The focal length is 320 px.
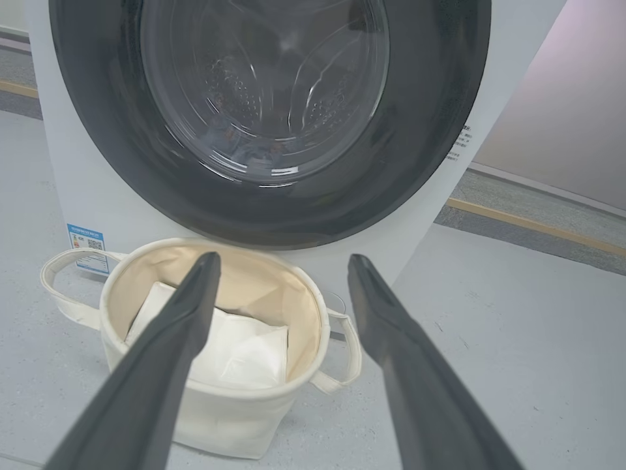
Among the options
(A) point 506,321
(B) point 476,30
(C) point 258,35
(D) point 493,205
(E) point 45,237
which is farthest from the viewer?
(D) point 493,205

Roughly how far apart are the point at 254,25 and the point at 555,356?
41.27 inches

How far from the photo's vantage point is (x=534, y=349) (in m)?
0.872

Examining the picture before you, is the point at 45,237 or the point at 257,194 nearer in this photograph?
the point at 257,194

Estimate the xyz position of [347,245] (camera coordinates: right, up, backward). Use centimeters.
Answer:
(5.5, -1.7, -53.3)

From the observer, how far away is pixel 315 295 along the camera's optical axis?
0.489m

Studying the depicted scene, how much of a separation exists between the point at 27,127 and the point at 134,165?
104.5 centimetres

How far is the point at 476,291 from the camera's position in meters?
1.011

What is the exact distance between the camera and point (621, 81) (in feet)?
4.104

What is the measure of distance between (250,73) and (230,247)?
0.270 metres

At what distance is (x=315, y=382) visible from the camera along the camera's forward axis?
40.3 centimetres

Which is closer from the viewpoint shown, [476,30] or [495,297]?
[476,30]

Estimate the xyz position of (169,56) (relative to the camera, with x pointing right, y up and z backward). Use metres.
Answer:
(-0.190, 0.238, -0.403)

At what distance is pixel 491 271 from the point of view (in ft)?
3.689

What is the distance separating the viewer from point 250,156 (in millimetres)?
492

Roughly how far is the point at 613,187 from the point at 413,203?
1.643 meters

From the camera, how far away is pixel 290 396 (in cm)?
36.8

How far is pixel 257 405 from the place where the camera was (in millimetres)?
350

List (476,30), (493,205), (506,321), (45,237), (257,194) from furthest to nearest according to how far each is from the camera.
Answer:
(493,205)
(506,321)
(45,237)
(257,194)
(476,30)

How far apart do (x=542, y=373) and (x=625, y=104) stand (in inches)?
48.54

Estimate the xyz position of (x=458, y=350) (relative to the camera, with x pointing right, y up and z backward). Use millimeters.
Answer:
(353, -281, -797)

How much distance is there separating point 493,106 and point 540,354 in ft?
2.526

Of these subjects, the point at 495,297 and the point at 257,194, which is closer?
the point at 257,194
